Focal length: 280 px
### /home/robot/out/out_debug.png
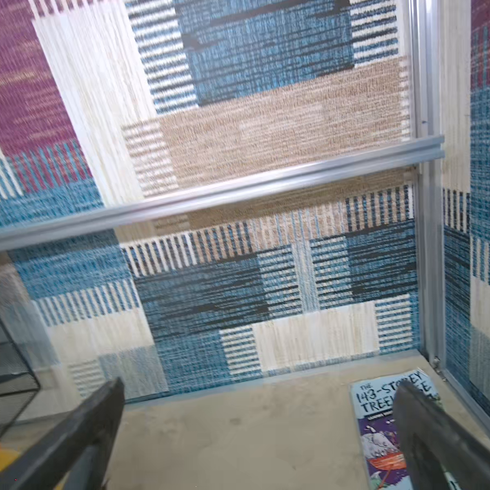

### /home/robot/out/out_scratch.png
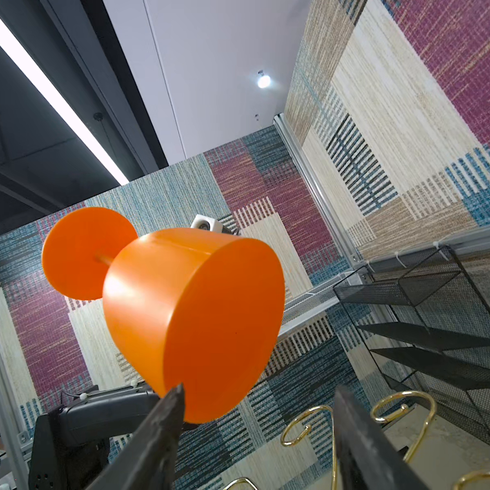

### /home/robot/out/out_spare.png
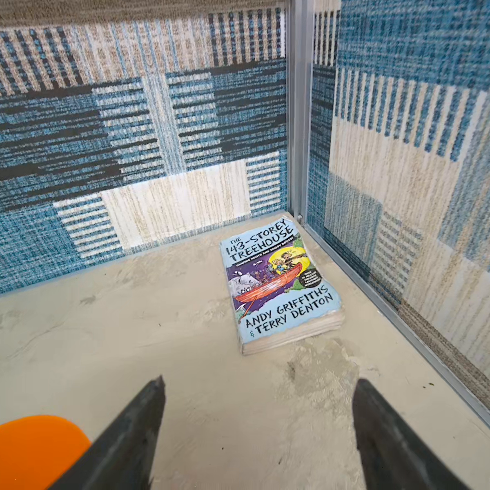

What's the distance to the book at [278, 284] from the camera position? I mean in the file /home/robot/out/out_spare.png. 376 millimetres
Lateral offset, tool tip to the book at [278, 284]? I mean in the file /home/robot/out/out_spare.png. Right by 31 millimetres
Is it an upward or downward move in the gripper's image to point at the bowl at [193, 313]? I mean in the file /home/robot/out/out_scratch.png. Up
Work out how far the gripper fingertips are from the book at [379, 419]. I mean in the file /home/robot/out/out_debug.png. 422 millimetres
